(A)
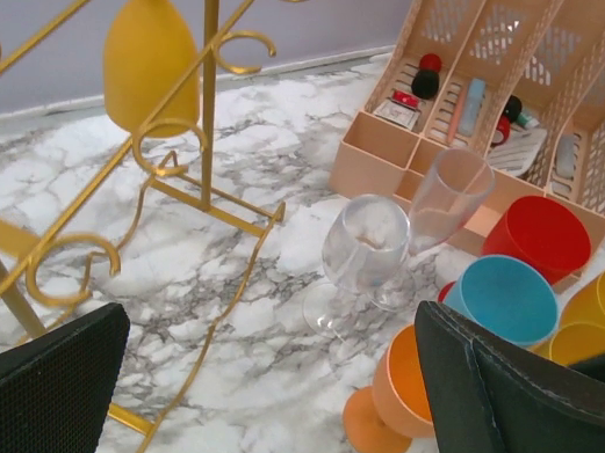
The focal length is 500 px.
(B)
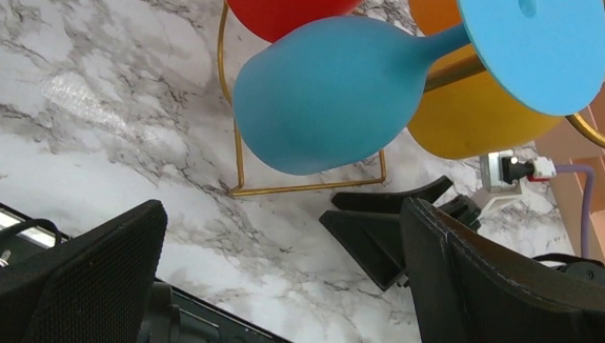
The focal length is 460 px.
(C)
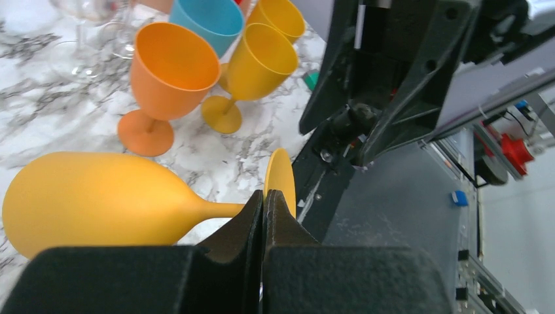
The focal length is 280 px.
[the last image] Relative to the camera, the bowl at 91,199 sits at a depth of 124 millimetres.
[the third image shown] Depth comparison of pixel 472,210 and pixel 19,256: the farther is pixel 472,210.
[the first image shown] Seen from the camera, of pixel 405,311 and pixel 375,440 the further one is pixel 405,311.
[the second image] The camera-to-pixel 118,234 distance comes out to 111 millimetres.
